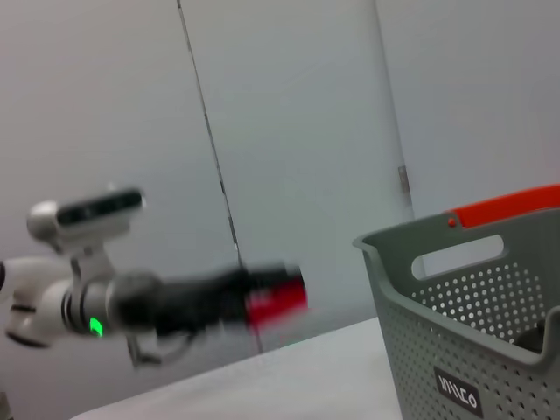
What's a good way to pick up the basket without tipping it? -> Grip it on two opposite sides and lift it evenly so that it stays level.
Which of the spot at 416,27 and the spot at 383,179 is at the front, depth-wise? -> spot at 416,27
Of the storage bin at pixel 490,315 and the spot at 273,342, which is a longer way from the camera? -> spot at 273,342
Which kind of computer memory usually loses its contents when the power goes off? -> RAM.
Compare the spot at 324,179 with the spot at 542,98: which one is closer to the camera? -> spot at 542,98
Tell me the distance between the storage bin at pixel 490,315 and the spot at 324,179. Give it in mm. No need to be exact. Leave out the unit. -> 376
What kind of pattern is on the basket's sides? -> Rows of small round holes.
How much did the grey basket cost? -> Can't tell from the photo.
